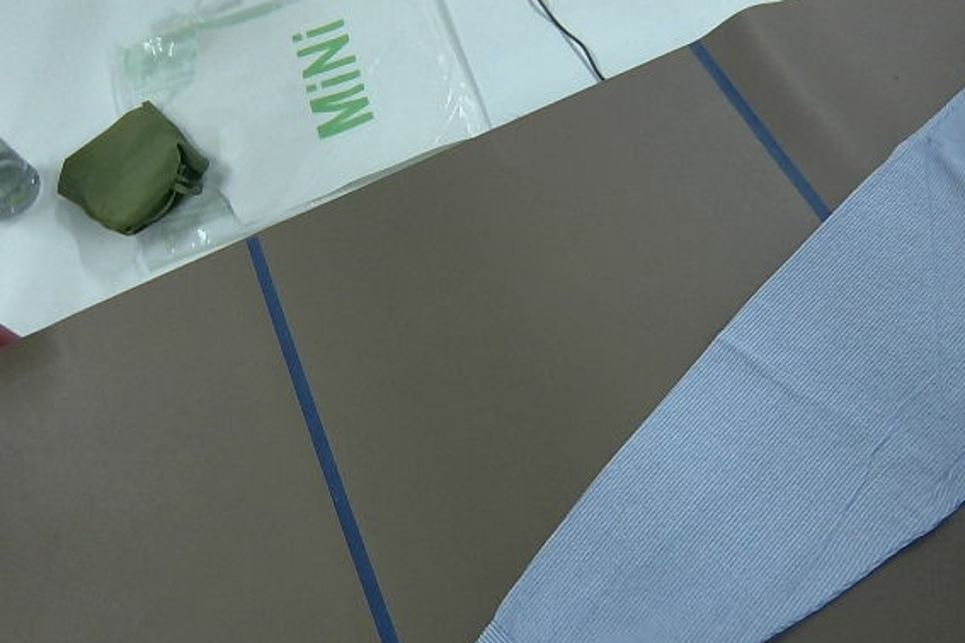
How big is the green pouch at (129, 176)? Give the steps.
Actual span ≈ 11.6 cm
Edge pixels: (85, 210), (185, 136)
Apparent span = √((185 - 85)² + (210 - 136)²) = 124 px
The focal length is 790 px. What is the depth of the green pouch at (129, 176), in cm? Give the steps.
Depth = focal length · actual span / apparent span = 790 · 11.6 / 124 = 73.9 cm
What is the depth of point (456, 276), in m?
0.601
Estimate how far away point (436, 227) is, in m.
0.621
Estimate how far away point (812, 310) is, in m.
0.558
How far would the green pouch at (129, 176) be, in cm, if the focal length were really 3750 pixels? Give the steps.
Depth = focal length · actual span / apparent span = 3750 · 11.6 / 124 = 350.8 cm
